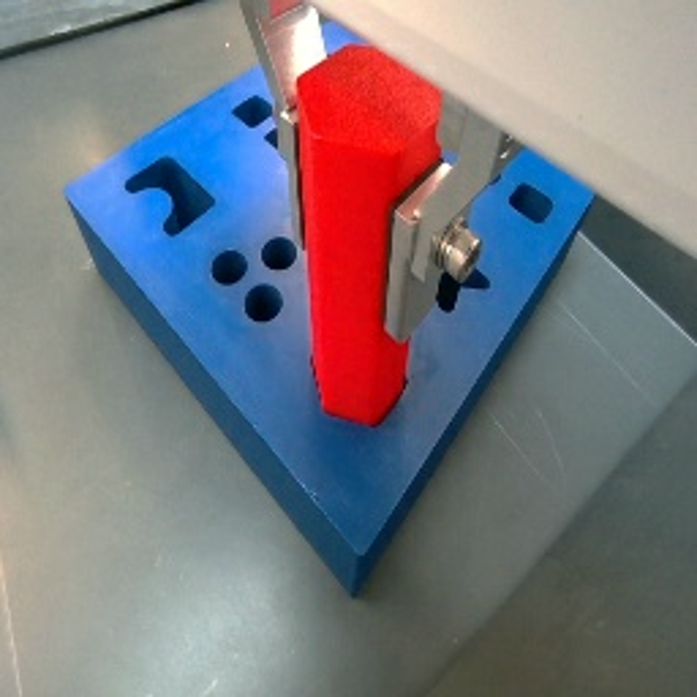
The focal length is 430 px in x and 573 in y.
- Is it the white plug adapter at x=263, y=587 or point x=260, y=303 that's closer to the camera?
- No white plug adapter in this image.
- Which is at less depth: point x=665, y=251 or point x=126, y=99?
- Point x=665, y=251.
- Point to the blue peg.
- No blue peg in view.
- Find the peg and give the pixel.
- x=360, y=260
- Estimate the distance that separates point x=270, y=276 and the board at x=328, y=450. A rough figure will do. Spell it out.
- Eight centimetres.
